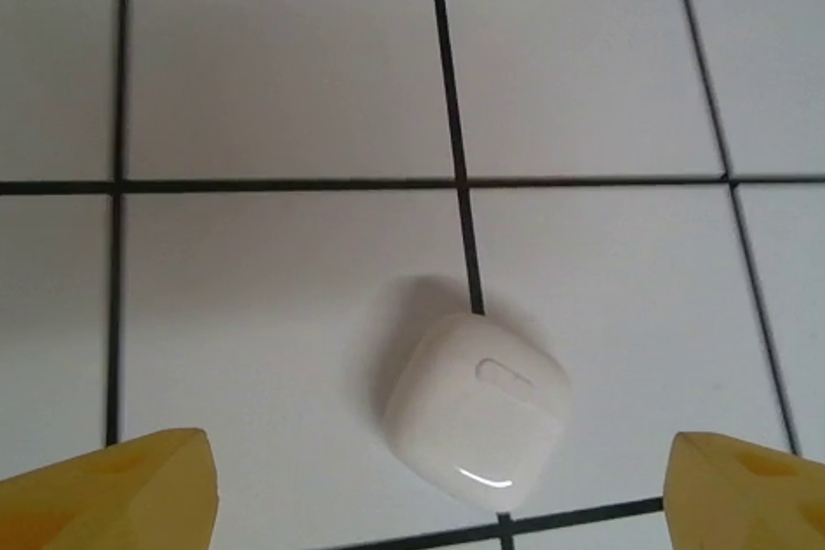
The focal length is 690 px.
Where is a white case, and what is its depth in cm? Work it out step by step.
Pixel: (477, 406)
Edge pixels: (404, 366), (552, 454)
Apparent size = √((552 - 404)² + (454 - 366)²) = 172 px
Actual size ≈ 4.5 cm
Depth = focal length × actual size / apparent size = 690 × 4.5 / 172 = 18.1 cm
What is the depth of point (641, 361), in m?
0.213
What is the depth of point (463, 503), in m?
0.187
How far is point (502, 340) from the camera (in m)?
0.187
